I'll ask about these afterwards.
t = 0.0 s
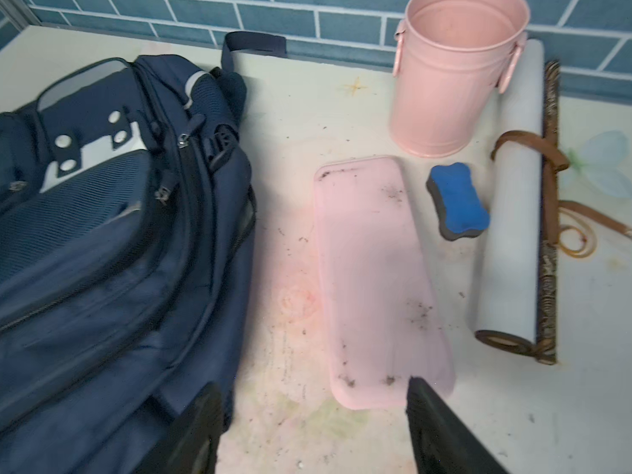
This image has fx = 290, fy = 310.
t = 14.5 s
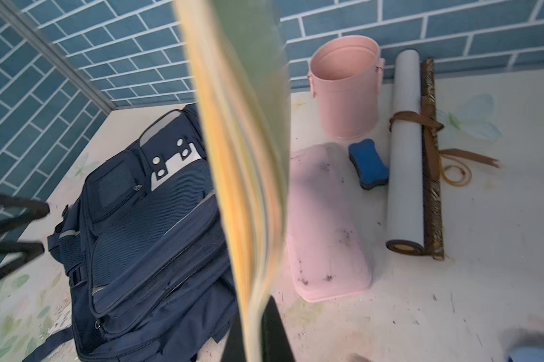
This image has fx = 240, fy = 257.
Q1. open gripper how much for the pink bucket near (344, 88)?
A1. Approximately 10.2 centimeters

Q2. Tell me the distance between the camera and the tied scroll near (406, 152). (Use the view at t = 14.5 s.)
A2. Approximately 32.8 centimeters

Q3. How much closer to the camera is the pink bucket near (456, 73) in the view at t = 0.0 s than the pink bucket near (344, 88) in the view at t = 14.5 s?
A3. 10.2 centimeters

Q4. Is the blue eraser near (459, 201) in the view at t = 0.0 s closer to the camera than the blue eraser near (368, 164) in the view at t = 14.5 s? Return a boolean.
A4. True

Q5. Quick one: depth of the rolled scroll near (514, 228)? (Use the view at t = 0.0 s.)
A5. Approximately 24.1 centimeters

